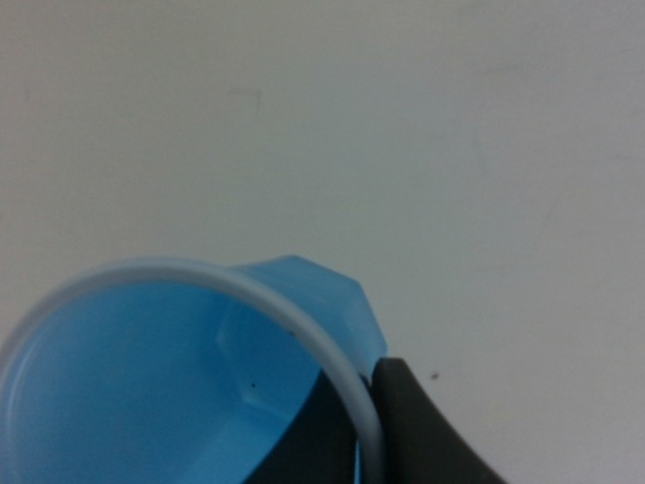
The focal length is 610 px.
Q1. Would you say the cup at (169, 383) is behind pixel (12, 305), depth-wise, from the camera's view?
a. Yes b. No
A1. b

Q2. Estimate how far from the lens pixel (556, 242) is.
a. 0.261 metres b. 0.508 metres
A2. a

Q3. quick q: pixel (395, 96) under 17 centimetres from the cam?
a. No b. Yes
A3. a

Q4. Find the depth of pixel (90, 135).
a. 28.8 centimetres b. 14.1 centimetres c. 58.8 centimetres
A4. a

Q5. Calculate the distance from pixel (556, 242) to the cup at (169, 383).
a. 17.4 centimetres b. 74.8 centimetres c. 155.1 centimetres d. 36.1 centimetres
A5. a

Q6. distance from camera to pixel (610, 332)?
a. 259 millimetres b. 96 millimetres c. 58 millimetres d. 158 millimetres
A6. a

